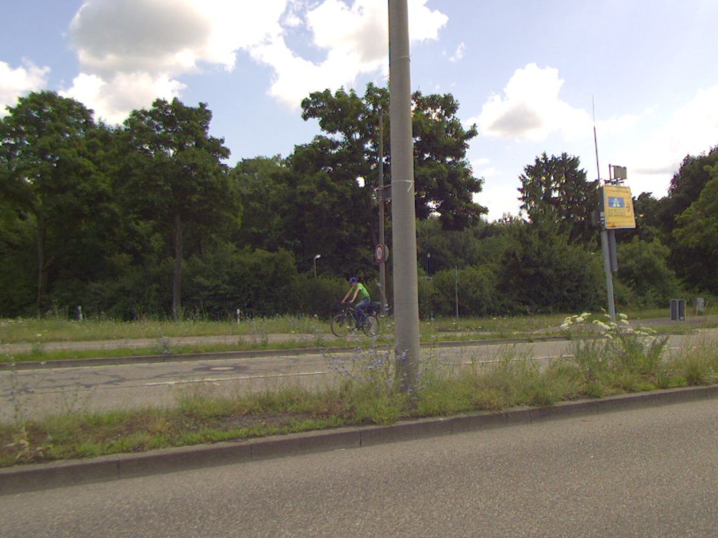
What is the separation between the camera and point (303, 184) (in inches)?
1130

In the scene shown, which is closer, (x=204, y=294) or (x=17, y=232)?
(x=204, y=294)

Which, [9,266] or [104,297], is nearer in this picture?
[104,297]

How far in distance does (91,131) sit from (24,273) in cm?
1020

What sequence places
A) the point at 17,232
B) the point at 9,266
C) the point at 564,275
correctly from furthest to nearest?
the point at 17,232, the point at 9,266, the point at 564,275

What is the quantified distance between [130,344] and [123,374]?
3.66 metres

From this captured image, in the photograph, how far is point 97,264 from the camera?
40559mm

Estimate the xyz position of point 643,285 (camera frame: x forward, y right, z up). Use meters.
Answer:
(40.37, 18.70, -1.02)

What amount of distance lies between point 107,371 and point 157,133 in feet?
81.4

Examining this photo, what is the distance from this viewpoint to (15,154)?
37362 millimetres

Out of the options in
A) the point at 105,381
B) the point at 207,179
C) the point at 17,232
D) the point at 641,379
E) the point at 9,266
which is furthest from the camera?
the point at 17,232

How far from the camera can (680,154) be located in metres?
48.3

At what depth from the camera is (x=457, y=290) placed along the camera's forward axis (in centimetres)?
3500

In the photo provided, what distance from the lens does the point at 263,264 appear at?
1331 inches

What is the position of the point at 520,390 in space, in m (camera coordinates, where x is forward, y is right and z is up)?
(6.71, 1.76, -1.27)

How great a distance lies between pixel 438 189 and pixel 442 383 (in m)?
23.6

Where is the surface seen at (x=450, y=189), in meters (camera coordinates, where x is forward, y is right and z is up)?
(29.19, 4.32, 3.58)

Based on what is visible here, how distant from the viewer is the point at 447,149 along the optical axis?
29.3 m

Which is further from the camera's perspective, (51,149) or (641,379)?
(51,149)

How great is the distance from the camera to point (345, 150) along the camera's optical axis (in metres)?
31.6

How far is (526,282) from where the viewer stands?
118ft

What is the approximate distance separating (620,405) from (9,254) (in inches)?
1796

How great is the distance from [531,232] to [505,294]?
3.78 metres
